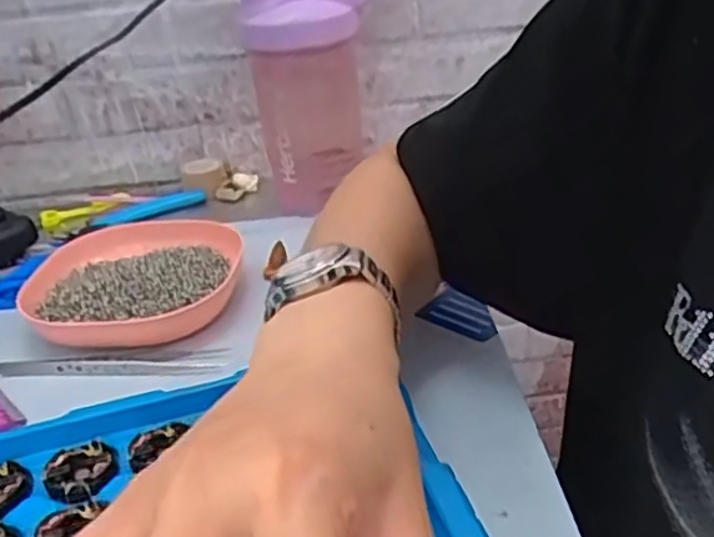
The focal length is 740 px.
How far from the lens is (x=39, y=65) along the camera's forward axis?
0.62 meters

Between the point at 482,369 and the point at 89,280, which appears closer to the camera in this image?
the point at 482,369

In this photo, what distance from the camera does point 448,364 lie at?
0.40 m

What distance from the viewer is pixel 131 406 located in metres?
0.36

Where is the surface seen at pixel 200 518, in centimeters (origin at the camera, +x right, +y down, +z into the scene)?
(-3.6, 5.7, 16.5)

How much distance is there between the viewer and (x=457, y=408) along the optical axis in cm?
36.8

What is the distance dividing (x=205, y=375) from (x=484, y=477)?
0.17 metres

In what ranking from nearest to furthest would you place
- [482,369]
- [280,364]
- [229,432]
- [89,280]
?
1. [229,432]
2. [280,364]
3. [482,369]
4. [89,280]

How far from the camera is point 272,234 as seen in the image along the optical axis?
56.4 centimetres

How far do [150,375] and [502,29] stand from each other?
0.40 meters

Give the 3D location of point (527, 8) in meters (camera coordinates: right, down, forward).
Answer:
(0.140, -0.213, 0.617)

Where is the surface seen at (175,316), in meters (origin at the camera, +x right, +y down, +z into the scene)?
(-0.105, 0.028, 0.426)

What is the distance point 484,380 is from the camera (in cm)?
38.7

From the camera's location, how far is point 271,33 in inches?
20.84

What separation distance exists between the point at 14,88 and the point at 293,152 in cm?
25.3

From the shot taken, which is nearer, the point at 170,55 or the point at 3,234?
the point at 3,234

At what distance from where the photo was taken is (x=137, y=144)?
0.66 meters

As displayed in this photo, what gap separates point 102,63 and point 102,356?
0.29 meters

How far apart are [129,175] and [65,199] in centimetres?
6.4

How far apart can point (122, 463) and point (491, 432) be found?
17.5cm

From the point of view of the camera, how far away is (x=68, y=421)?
0.35m

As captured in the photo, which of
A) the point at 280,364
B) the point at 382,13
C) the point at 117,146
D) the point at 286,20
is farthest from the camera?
the point at 117,146

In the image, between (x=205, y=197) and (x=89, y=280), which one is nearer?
(x=89, y=280)
